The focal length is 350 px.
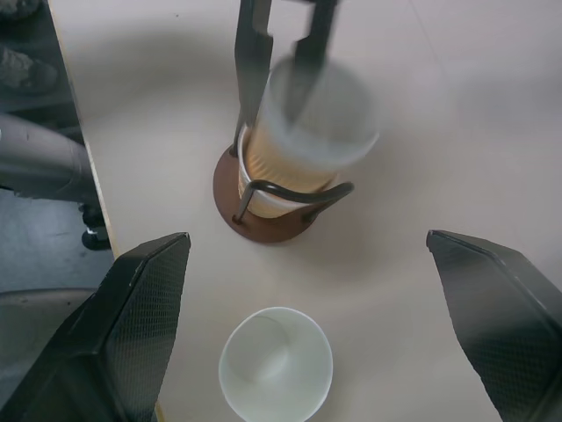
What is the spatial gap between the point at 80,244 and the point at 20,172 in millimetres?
680

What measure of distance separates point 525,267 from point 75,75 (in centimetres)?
38.0

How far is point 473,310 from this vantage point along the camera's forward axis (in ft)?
0.26

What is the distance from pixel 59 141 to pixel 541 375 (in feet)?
1.63

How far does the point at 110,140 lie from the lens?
0.32 meters

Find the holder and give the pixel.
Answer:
(262, 216)

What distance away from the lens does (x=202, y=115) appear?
341 mm

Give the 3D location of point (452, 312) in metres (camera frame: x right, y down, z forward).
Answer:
(0.045, 0.026, 0.088)

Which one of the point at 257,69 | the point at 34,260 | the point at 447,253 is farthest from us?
the point at 34,260

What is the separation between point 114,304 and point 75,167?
445 mm

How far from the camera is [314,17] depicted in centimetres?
17.2

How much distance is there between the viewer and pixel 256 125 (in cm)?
20.4

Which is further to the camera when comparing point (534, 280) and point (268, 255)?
point (268, 255)

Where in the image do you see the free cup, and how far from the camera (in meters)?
[275, 364], 0.298 meters

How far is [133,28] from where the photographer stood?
348mm

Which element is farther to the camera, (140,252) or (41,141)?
(41,141)

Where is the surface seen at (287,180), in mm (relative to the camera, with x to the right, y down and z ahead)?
(7, -18, 213)

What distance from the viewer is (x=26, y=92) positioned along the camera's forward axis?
909 millimetres

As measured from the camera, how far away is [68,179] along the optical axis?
43.5 cm
